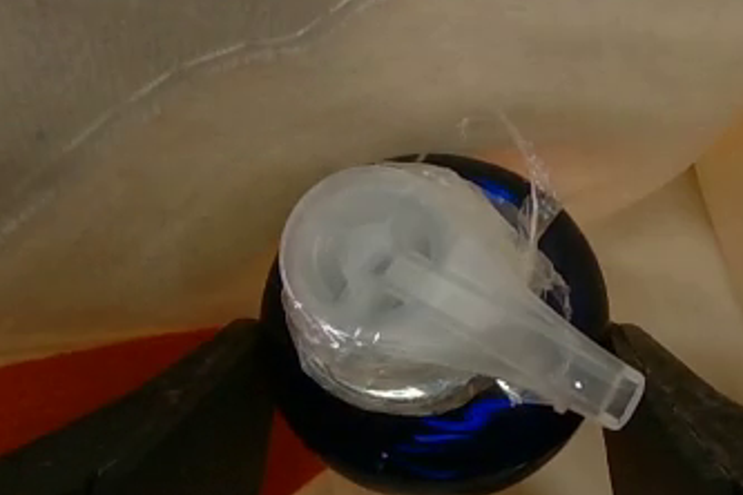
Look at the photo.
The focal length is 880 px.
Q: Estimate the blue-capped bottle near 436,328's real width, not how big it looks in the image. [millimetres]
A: 55 millimetres
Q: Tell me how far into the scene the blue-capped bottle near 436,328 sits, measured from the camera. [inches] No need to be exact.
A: 5 inches
